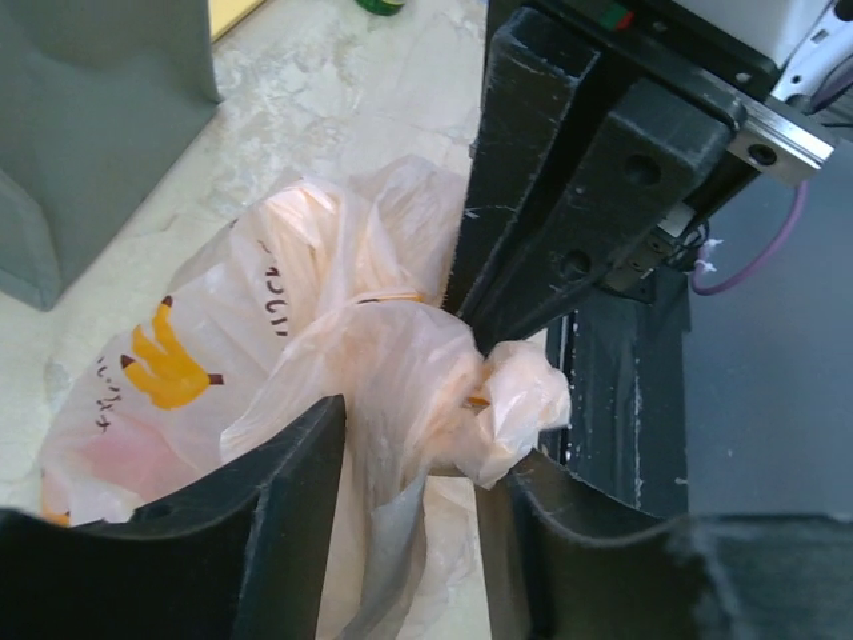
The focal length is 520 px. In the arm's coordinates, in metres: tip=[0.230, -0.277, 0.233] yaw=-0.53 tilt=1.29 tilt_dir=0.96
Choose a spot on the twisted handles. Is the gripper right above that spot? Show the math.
Twisted handles: at (521, 404)
Spot straight below the gripper: (406, 410)
Error right in the image ~ 0.012 m
Error up in the image ~ -0.011 m
Image right, in the arm's axes = (cos(yaw), sin(yaw)) = (cos(-0.53), sin(-0.53)) = (0.863, -0.506)
Image up, in the arm's axes = (-sin(yaw), cos(yaw)) = (0.506, 0.863)
Move = error right * image right + error up * image up = 0.012 * (0.863, -0.506) + (-0.011) * (0.506, 0.863) = (0.005, -0.016) m
New position = tip + move = (0.230, -0.277) + (0.005, -0.016) = (0.235, -0.293) m
Length of the move = sqrt(0.005**2 + (-0.016)**2) = 0.017 m
Lined up (within 0.02 m)? 0.017 < 0.02, so yes
